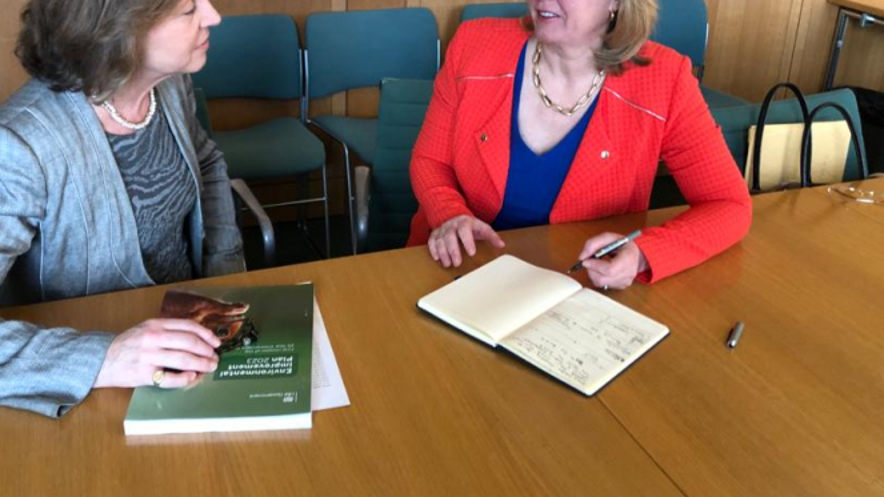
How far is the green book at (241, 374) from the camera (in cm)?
116.7
